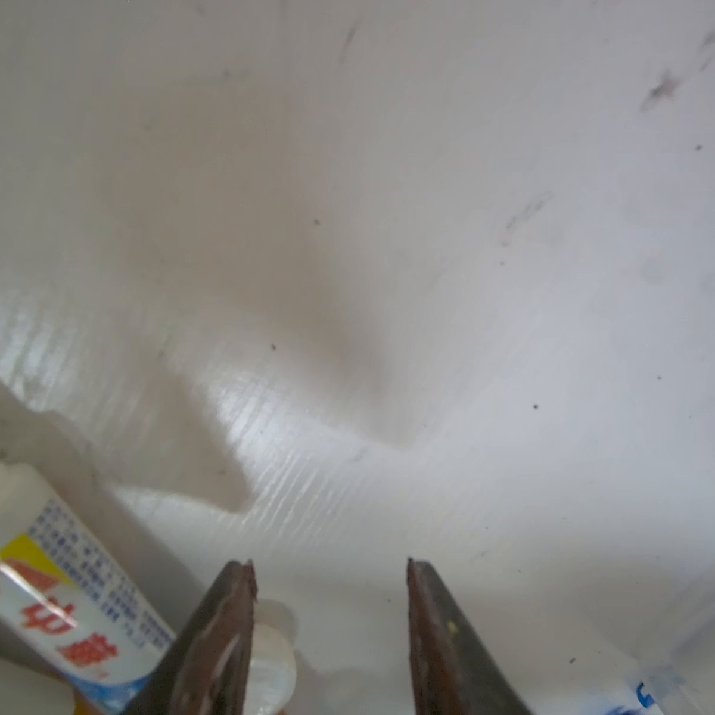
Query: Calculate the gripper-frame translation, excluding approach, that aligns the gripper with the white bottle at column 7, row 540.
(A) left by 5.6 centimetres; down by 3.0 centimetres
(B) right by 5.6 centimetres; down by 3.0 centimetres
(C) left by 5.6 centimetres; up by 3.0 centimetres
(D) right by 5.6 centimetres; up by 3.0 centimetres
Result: (C)
